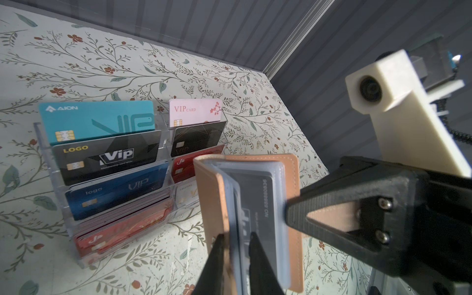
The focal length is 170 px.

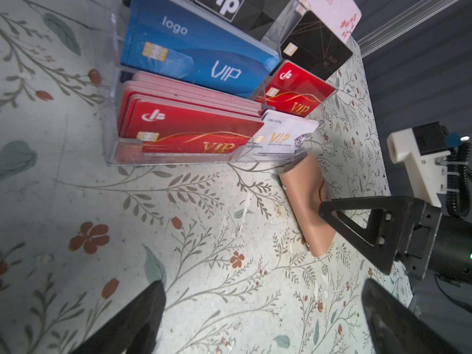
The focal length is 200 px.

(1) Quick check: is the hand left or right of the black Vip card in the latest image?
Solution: left
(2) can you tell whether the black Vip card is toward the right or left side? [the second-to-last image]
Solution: left
